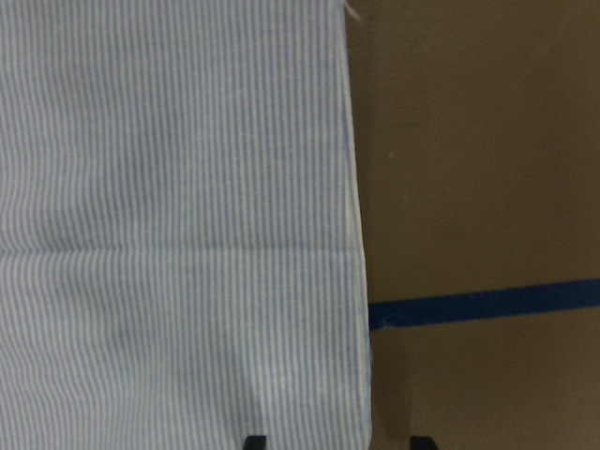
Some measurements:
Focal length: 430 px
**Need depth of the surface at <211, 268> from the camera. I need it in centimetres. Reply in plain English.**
Relative to the camera, the surface at <211, 268> sits at a depth of 15.1 centimetres.

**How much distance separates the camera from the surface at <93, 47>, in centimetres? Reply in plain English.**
Looking through the camera, the surface at <93, 47> is about 14.5 centimetres away.

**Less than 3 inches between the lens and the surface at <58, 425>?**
No.

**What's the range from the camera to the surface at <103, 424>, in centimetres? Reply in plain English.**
From the viewpoint of this photo, the surface at <103, 424> is 16.2 centimetres away.

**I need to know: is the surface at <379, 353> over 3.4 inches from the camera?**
Yes.

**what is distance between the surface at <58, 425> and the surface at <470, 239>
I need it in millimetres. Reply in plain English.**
As the crow flies, the surface at <58, 425> to the surface at <470, 239> is 166 millimetres.

